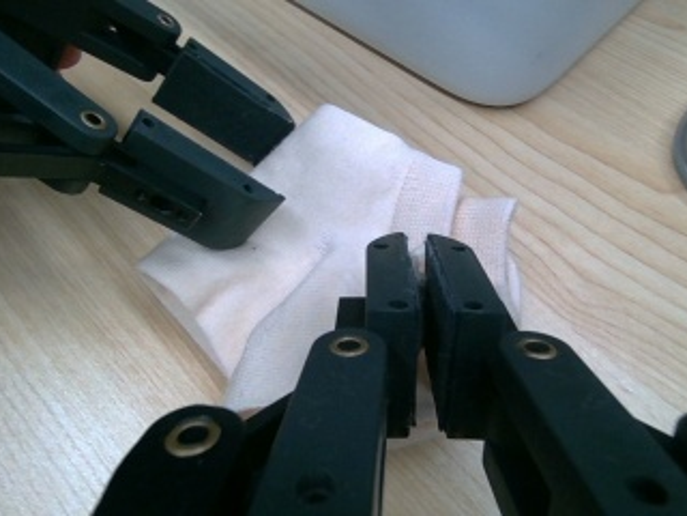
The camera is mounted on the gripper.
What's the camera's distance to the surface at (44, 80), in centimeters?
10.0 cm.
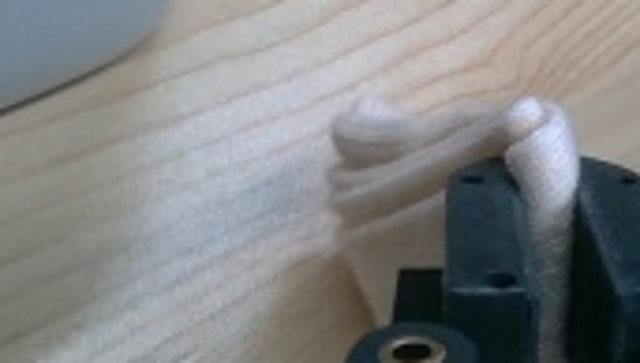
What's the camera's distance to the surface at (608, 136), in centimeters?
20.2 cm.
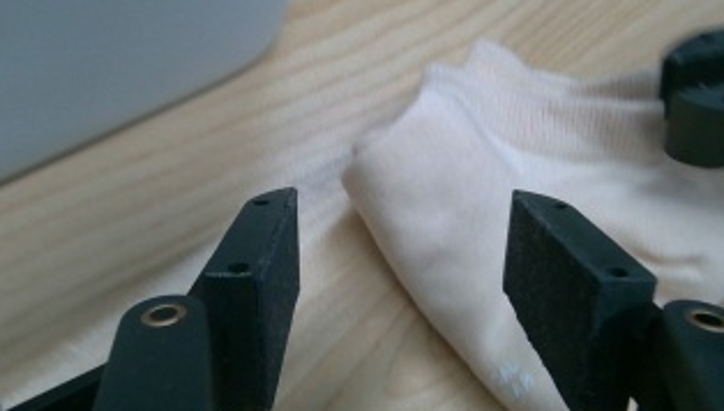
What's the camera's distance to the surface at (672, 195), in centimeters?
14.3 cm.
